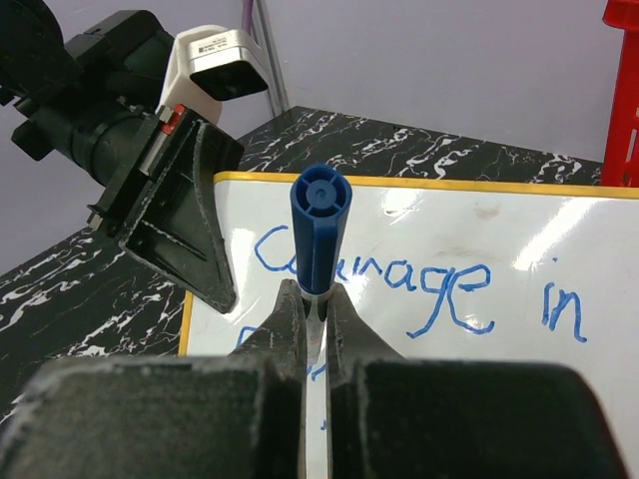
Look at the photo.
Depth of the spot at (193, 67) from the viewer?
A) 244 mm
B) 66 mm
C) 127 mm
D) 471 mm
A

Estimate the distance from the camera to the spot at (495, 74).
A) 164 mm
B) 523 mm
C) 92 mm
D) 293 mm
B

does the spot at (312, 413) exceed 410 mm in distance from the camera
A) Yes
B) No
B

the depth at the spot at (552, 301)?
A) 377 mm
B) 196 mm
C) 726 mm
B

Roughly how much farther back than the spot at (173, 289) is the spot at (307, 65)?
A) 108 mm
B) 66 mm
C) 290 mm
D) 177 mm
C

What's the depth of the spot at (266, 143) in this frame?
A) 696 mm
B) 439 mm
A

Any idea how far the spot at (552, 301) is from the spot at (495, 74)?
A) 110 mm
B) 55 mm
C) 218 mm
D) 433 mm
D

